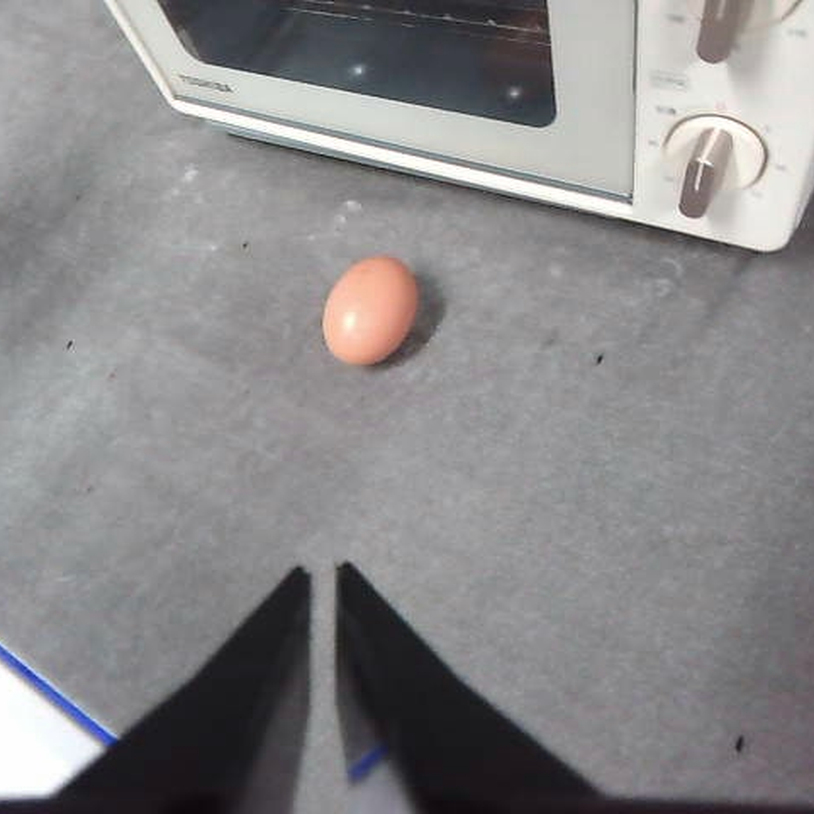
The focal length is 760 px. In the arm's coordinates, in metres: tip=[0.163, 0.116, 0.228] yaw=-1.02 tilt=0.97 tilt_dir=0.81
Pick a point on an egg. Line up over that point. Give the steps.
Egg: at (368, 314)
Going straight down, the gripper lands at: (509, 760)
Gap right in the image ≈ -0.037 m
Gap up in the image ≈ 0.190 m
Image right, in the arm's axes = (cos(yaw), sin(yaw)) = (cos(-1.02), sin(-1.02)) = (0.523, -0.852)
Image up, in the arm's axes = (-sin(yaw), cos(yaw)) = (0.852, 0.523)
Move = gap right × image right + gap up × image up = -0.037 × (0.523, -0.852) + 0.190 × (0.852, 0.523) = (0.143, 0.131) m
New position = tip + move = (0.163, 0.116) + (0.143, 0.131) = (0.306, 0.247) m
Distance to move = √(0.143² + 0.131²) = 0.194 m
Already lined up (within 0.02 m)? 0.194 ≥ 0.02, so no
